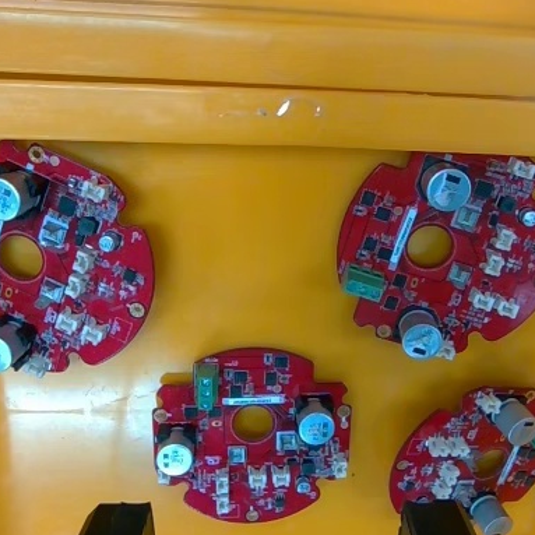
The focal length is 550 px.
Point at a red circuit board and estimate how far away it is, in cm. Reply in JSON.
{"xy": [281, 383], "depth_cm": 25.0}
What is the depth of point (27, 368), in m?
0.229
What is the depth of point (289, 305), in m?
0.239
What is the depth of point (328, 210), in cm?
22.4
